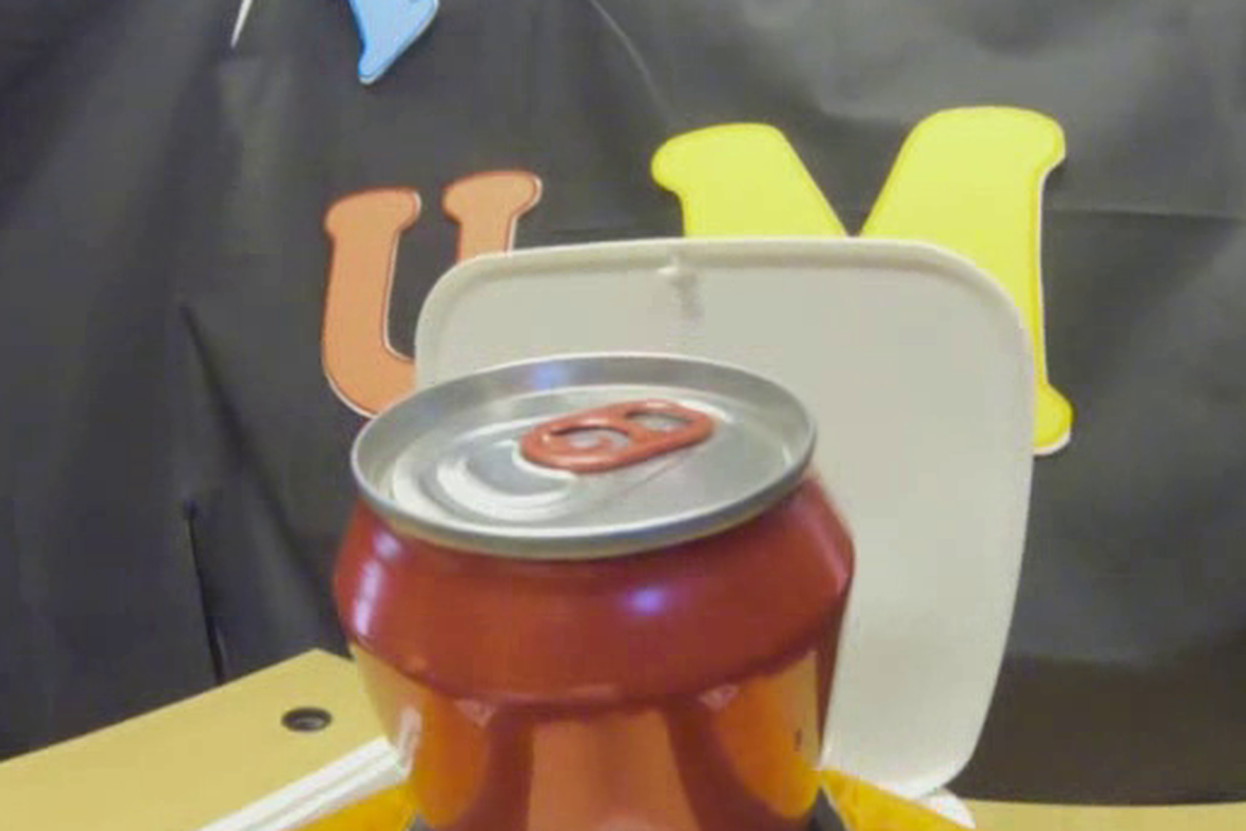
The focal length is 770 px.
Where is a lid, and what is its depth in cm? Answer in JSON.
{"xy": [590, 455], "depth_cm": 8.4}
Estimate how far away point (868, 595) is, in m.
0.204
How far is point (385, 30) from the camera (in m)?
0.832
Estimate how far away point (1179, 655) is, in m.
0.443
